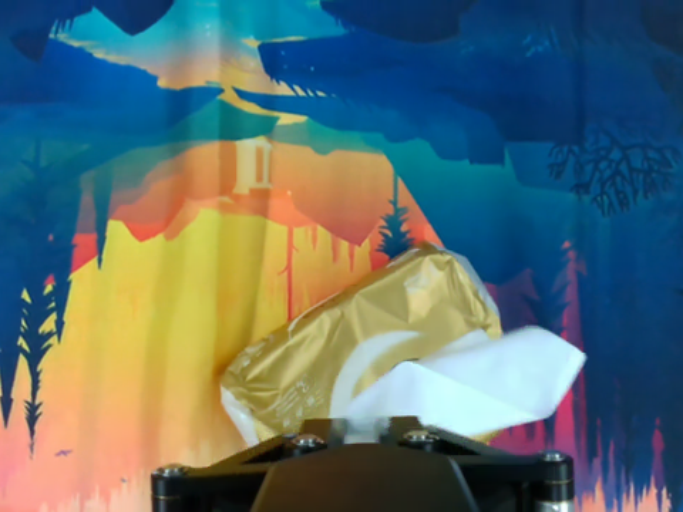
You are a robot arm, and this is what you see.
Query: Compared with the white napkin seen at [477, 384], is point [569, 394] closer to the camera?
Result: no
